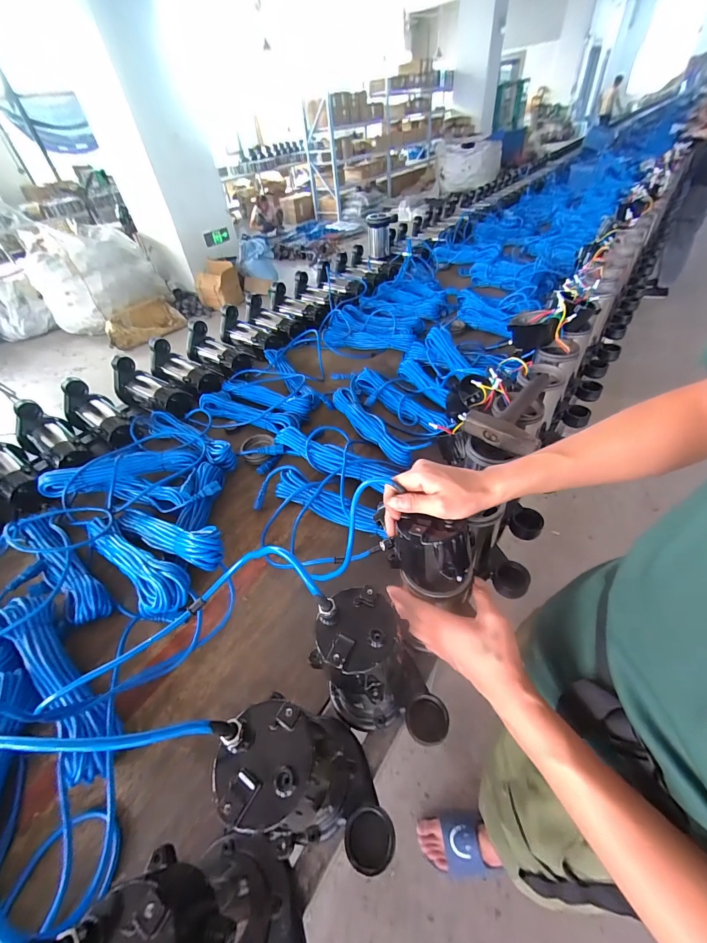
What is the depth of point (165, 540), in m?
0.641
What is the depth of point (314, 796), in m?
0.308
